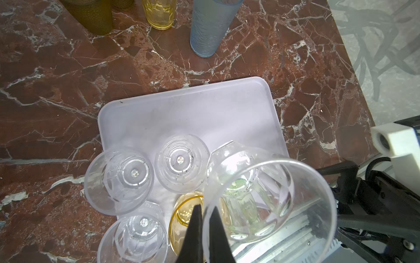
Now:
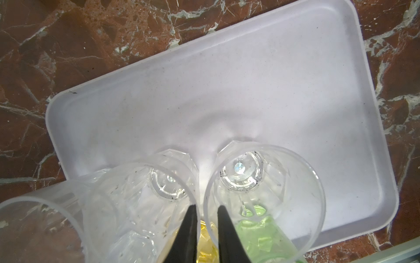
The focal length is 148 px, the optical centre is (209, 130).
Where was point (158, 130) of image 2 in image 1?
[172, 131]
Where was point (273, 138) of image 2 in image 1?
[236, 141]
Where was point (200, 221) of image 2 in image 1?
[195, 189]
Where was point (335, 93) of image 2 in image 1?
[264, 121]
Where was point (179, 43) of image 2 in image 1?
[189, 86]
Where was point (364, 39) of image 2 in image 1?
[273, 98]
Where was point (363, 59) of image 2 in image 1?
[273, 107]
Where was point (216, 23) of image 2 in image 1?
[208, 80]
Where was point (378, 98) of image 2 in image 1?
[281, 125]
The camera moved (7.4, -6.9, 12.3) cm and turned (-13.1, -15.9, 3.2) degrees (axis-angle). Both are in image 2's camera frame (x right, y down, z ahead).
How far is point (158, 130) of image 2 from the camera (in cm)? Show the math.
In image 1: (172, 131)
Lens distortion: small
Without the rotation = (172, 131) rotated by (13.1, 15.9, -3.2) degrees = (213, 98)
Parallax in x = 213 - 158 = 55 px
Pixels from centre = 213 - 209 = 4 px
Depth = (focal length * move right - pixels from centre * move ahead) / parallax = (148 * 7.4 - 4 * 12.3) / 55 = (1095.2 - 49.2) / 55 = 1046 / 55 = 19.0 cm
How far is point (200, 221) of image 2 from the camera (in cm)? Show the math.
In image 1: (195, 189)
Lens distortion: small, but non-square pixels can throw off triangulation
Depth: about 18.6 cm
